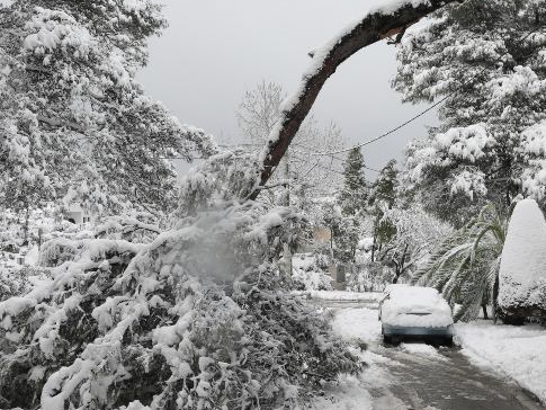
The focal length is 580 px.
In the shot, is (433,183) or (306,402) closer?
(306,402)

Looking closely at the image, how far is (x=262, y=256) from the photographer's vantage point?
23.1 feet

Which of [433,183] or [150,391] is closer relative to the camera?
[150,391]

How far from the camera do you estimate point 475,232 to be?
17668 mm

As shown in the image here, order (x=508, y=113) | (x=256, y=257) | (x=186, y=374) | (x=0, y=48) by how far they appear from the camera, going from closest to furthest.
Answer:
(x=186, y=374), (x=256, y=257), (x=0, y=48), (x=508, y=113)

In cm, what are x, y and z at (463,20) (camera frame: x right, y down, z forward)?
(864, -835, 2582)

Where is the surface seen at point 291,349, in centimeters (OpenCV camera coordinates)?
(22, 171, 698)

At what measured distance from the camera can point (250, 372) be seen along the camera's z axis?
20.0 feet

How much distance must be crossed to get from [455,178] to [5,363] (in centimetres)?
2039

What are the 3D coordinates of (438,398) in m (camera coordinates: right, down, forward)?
(2.24, 2.61, 7.86)

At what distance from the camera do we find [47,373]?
6319 mm

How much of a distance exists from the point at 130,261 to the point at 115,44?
13.5 m

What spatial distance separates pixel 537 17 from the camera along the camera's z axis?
917 inches

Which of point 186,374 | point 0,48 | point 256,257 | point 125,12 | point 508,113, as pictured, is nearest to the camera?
point 186,374

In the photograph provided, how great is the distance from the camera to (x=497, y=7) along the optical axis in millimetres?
25429

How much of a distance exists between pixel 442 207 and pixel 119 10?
15.9 meters

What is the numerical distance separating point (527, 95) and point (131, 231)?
2030cm

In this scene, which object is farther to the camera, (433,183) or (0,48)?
(433,183)

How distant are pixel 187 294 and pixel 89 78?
11377mm

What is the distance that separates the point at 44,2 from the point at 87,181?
5257 mm

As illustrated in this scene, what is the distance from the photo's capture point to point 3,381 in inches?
244

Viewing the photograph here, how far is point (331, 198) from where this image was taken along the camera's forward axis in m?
27.4

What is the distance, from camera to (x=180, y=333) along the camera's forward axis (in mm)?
6018
